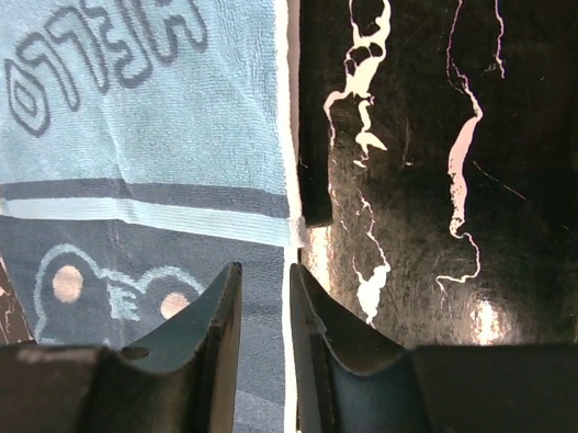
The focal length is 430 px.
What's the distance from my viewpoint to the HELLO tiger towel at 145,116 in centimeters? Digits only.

23.0

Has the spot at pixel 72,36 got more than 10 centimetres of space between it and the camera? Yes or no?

Yes

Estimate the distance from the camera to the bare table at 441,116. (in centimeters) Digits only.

17.0

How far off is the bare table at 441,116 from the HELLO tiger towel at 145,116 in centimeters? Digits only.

15.1

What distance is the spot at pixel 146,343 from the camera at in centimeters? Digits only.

8.0

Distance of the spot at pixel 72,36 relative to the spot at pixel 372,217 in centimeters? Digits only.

18.6

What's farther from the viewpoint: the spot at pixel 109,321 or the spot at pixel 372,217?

spot at pixel 109,321

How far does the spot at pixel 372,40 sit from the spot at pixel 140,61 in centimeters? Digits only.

11.9

